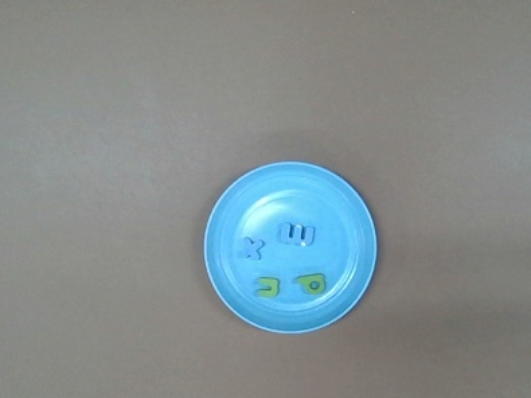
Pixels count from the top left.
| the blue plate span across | 198mm. |
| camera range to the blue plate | 619mm. |
